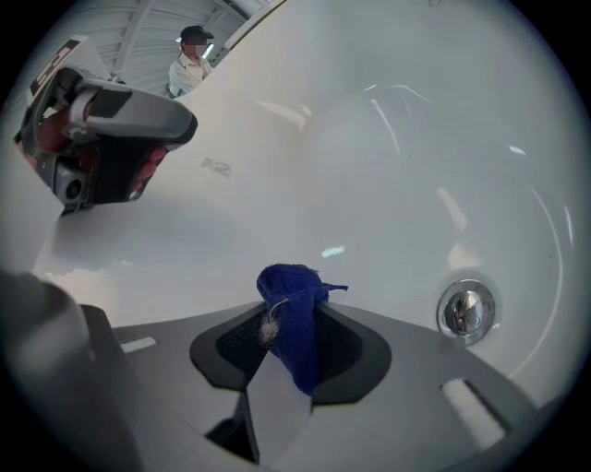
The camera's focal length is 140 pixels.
What is the depth value of the surface at (275, 337) (cm)? About 8.8 centimetres.
What is the depth value of the surface at (223, 213) (cm)? About 21.2 centimetres.
What is the depth value of the surface at (396, 253) (cm)? About 16.2 centimetres.
What is the depth value of the surface at (242, 159) (cm)? About 29.7 centimetres.
What is the depth value of the surface at (291, 345) (cm)? About 8.6 centimetres.
